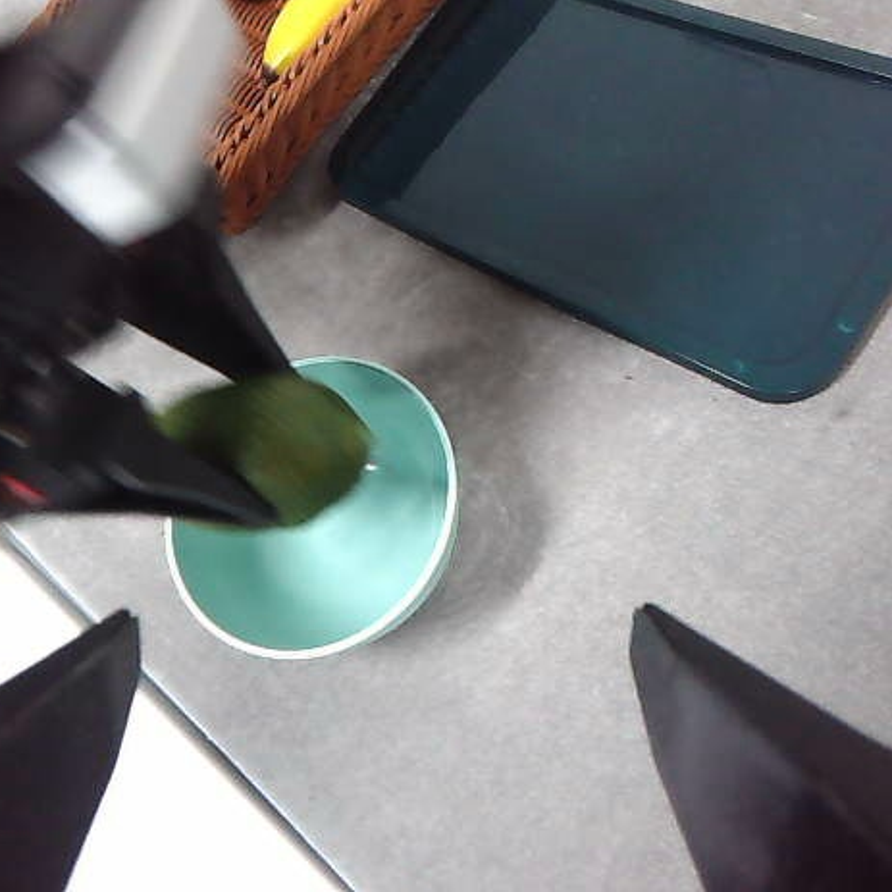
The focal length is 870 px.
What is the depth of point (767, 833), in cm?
8.7
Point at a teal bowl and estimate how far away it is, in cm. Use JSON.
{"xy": [316, 588], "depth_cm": 36.7}
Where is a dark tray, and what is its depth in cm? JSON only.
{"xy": [723, 187], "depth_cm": 37.9}
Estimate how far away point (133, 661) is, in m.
0.121
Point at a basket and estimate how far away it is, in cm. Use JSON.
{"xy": [274, 122], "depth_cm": 40.4}
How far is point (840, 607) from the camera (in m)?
0.307
